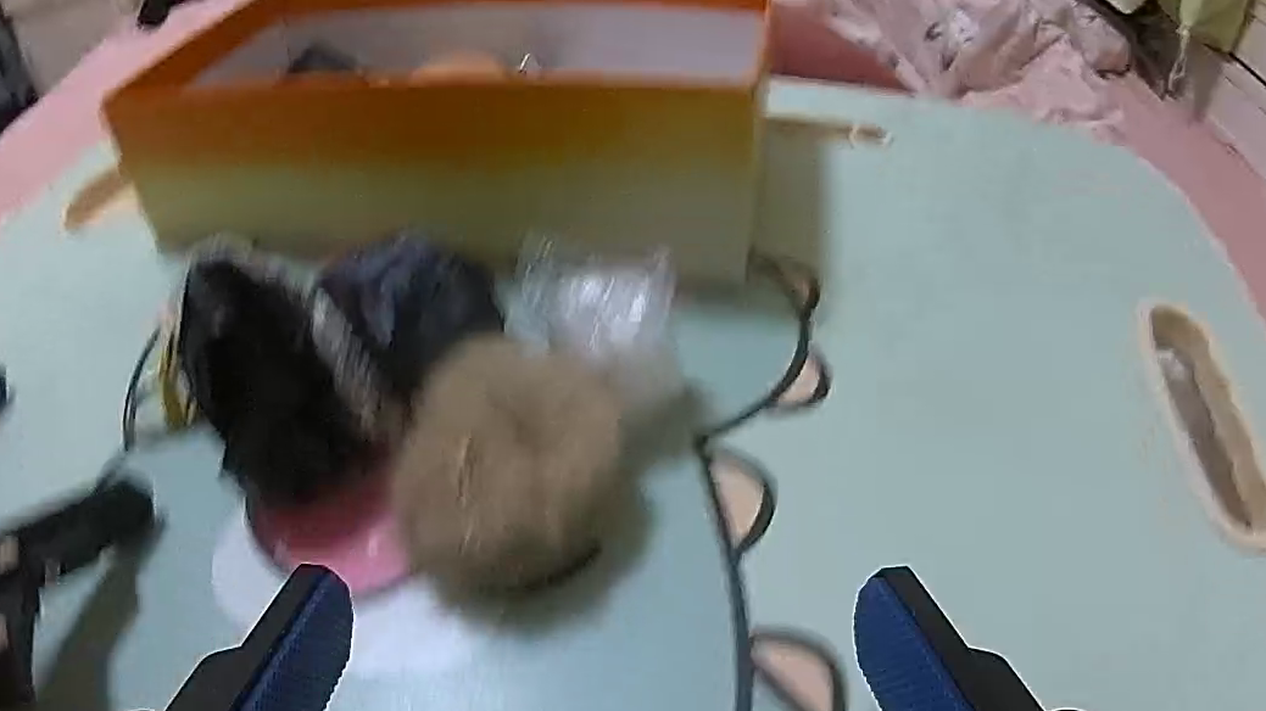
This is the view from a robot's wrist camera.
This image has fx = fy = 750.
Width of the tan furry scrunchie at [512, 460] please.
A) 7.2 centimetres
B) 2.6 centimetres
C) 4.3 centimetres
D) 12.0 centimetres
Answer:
C
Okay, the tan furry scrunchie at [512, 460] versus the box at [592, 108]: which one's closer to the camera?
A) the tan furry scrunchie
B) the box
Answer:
A
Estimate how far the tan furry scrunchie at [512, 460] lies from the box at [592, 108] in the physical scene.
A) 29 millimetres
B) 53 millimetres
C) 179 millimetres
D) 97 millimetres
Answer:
D
